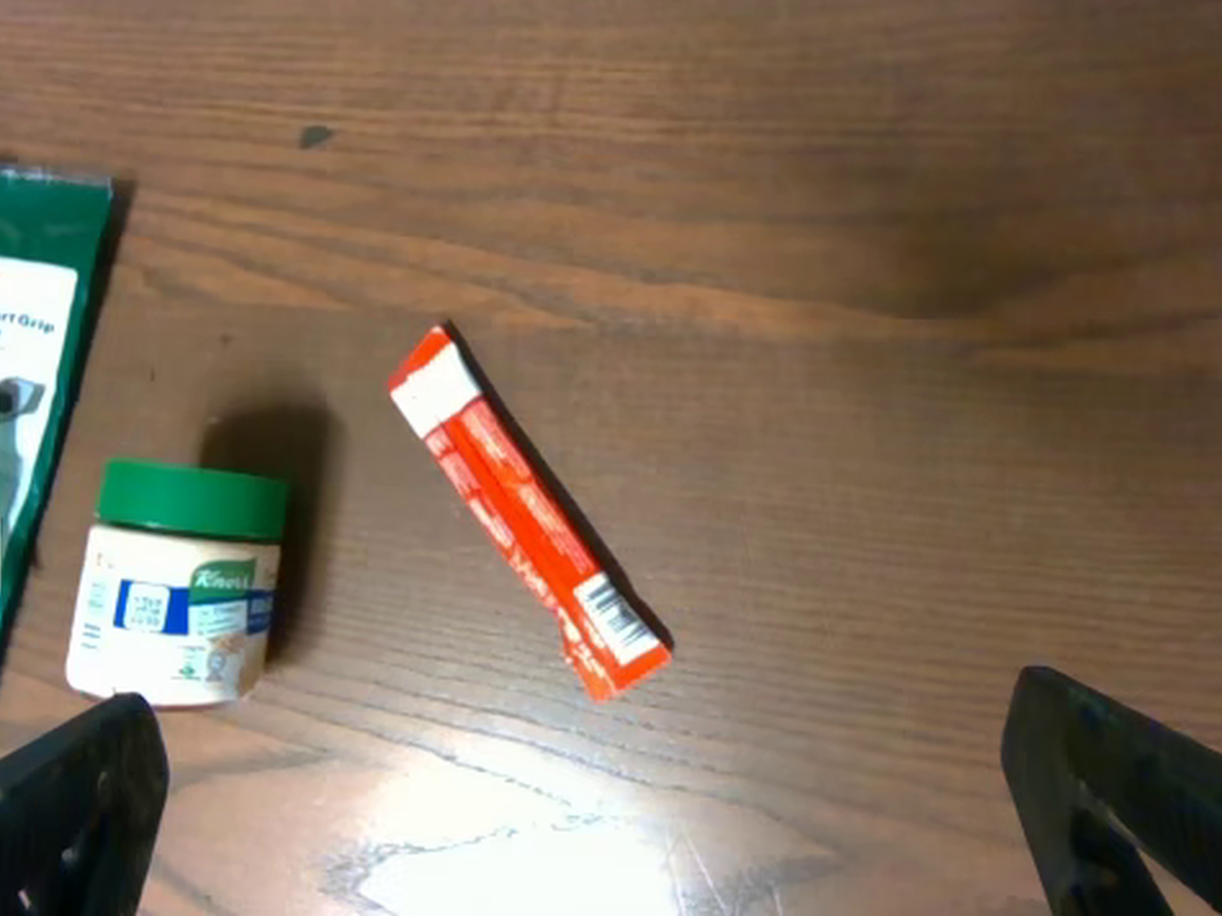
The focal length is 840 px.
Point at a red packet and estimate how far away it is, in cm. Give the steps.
Pixel: (616, 654)
Edges: (409, 355), (635, 681)
Size in the image = √((635 − 409)² + (681 − 355)²) = 397 px
True size ≈ 15.4 cm
Depth = focal length × true size ÷ size in the image = 840 × 15.4 ÷ 397 = 32.6 cm
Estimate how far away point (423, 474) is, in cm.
33.4
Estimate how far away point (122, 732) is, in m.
0.089
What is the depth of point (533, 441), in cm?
32.6
